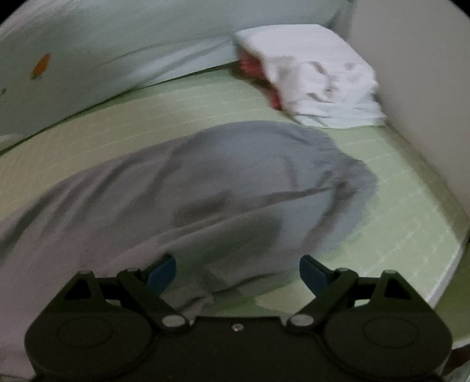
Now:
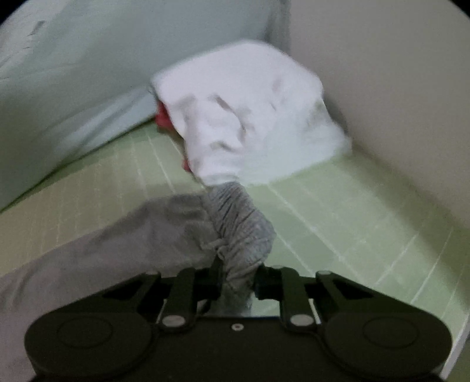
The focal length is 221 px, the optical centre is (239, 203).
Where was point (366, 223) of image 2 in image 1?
[396, 168]
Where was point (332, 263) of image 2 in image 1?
[381, 183]
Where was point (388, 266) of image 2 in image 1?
[411, 194]
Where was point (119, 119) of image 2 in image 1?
[199, 58]
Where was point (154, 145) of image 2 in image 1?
[235, 85]
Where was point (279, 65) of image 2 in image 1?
[345, 51]
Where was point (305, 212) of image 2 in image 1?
[362, 152]
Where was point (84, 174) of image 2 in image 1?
[167, 97]
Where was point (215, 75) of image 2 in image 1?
[300, 44]
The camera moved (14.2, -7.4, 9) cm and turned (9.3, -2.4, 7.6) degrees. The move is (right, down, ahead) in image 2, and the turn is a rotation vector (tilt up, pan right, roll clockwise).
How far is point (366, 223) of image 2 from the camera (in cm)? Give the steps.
Same point in image 1: (396, 168)
Lens distortion: too large to triangulate
Estimated depth ≈ 23.3 cm
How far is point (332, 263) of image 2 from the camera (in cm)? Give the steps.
Same point in image 1: (381, 183)
Lens distortion: too large to triangulate
Estimated depth ≈ 20.0 cm
